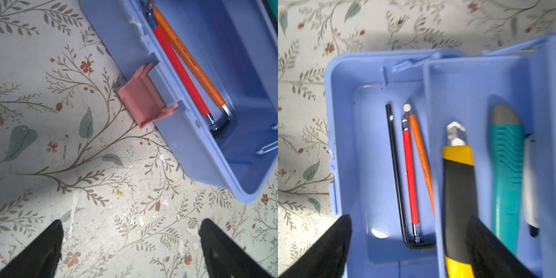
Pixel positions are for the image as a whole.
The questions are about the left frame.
Query: Camera distance of point (169, 200)?
[A] 0.030 m
[B] 0.106 m
[C] 0.199 m
[D] 0.057 m
Result: [C] 0.199 m
Query: Can you tell how far point (98, 88) is from the camera?
[A] 0.299 m
[B] 0.098 m
[C] 0.171 m
[D] 0.524 m
Result: [C] 0.171 m
Query: In this picture, how far from the camera is the table cover at (5, 120)?
[A] 0.133 m
[B] 0.202 m
Result: [A] 0.133 m
Query: Range to point (259, 66)?
[A] 0.259 m
[B] 0.164 m
[C] 0.409 m
Result: [B] 0.164 m
